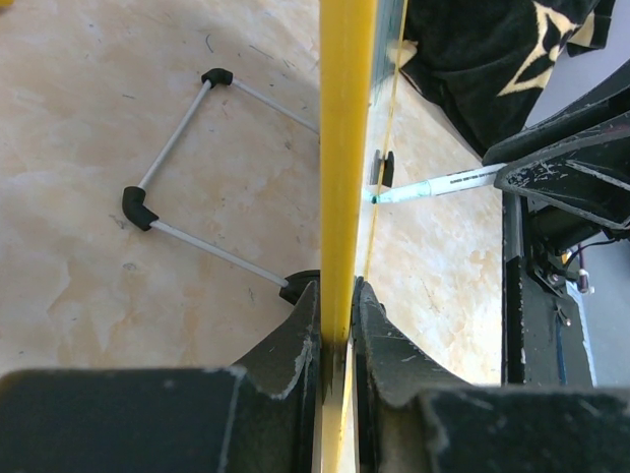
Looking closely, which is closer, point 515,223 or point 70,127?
point 70,127

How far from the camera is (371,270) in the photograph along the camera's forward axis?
0.338 meters

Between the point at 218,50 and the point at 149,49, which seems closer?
the point at 149,49

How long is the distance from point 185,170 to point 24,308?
0.120 m

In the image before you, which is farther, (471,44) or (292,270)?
(471,44)

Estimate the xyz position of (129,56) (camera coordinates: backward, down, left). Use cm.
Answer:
(-29.5, -11.9, 12.3)

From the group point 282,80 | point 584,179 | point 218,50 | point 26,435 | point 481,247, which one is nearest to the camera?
point 26,435

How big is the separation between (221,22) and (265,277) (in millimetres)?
236

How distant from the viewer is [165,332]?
0.221m

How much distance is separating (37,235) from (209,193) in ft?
0.323

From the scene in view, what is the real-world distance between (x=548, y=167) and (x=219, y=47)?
0.882 feet

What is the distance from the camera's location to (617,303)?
2.087 feet

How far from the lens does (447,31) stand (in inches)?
20.59

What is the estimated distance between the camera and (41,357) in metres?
0.185

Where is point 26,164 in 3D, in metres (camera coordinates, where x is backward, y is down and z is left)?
(-0.221, -0.035, 0.141)

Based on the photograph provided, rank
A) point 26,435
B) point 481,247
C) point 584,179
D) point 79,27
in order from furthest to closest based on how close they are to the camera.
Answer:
point 481,247 > point 79,27 > point 584,179 > point 26,435

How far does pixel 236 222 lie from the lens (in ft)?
0.921

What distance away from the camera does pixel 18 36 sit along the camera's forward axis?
0.253 meters

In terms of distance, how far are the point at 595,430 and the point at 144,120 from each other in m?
0.290

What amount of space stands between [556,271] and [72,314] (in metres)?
0.520

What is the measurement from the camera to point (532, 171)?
223mm

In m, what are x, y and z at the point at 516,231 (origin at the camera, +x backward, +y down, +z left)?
(-0.526, -0.006, -0.248)

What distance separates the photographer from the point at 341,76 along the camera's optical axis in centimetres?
6.1
